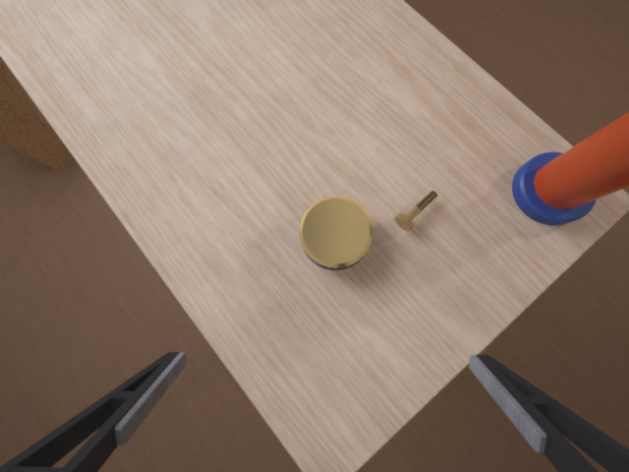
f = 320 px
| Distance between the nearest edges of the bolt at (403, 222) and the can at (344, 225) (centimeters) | 3.3 |
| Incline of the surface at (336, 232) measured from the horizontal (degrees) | 0 |
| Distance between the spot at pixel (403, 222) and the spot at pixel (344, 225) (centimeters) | 7.3 |
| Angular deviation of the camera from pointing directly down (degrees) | 13 |
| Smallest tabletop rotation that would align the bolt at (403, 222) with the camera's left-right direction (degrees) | 42 |
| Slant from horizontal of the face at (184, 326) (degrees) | 0 |
